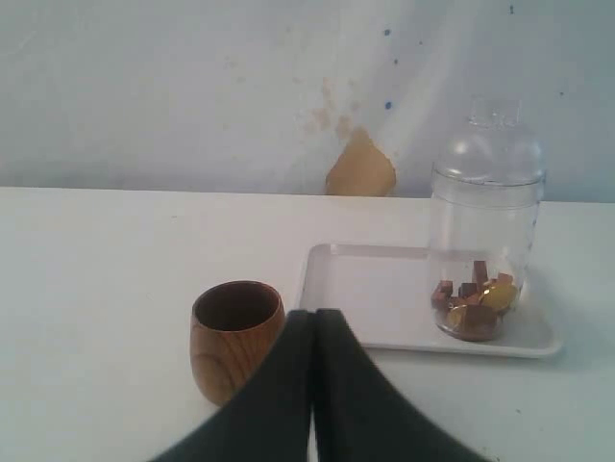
<question>camera distance: the wooden cup at [233, 338] less than the measuring cup at [484, 231]?</question>
<answer>Yes.</answer>
<question>camera distance: the surface at [135, 106] less than the tray at [375, 289]?</question>
<answer>No.</answer>
<question>camera distance: the surface at [61, 253] less than the surface at [115, 170]?</question>
<answer>Yes.</answer>
<question>camera distance: the surface at [150, 242] less than the surface at [338, 148]?</question>
<answer>Yes.</answer>
<question>camera distance: the surface at [74, 248] less than the surface at [547, 418]?</question>
<answer>No.</answer>
<question>If you stretched a string from the surface at [61, 253] straight to the wooden cup at [233, 338], how long would it be?</question>
<answer>Roughly 35.8 centimetres.</answer>
